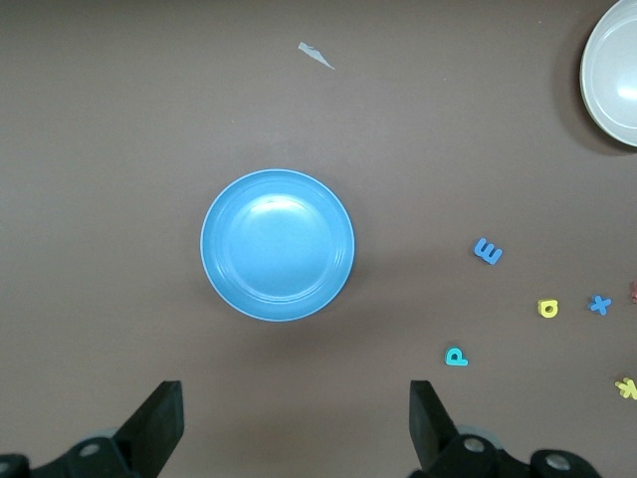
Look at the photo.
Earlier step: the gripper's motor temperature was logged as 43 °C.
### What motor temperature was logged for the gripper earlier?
43 °C

### From the wrist cam's point of view, where is the empty blue plate at <277, 244> relative to the gripper's aim, horizontally and vertically in cm?
left 4.9; up 3.0

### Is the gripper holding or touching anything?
No, the gripper is open and holding nothing.

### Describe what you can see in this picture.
A blue plate sits on a plain grey-brown surface with small colourful letter-like pieces to its right, part of a white dish in the upper right corner, and two black gripper fingers at the bottom edge.

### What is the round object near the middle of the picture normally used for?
It is normally used for serving or eating food.

